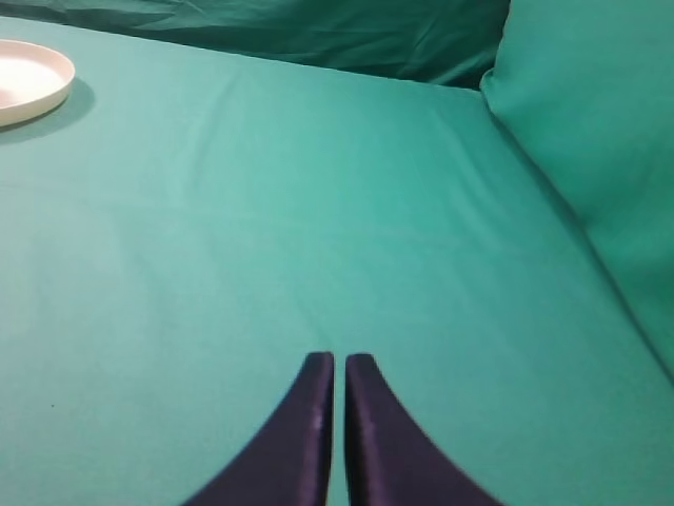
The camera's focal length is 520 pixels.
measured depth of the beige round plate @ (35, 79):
51.7 cm.
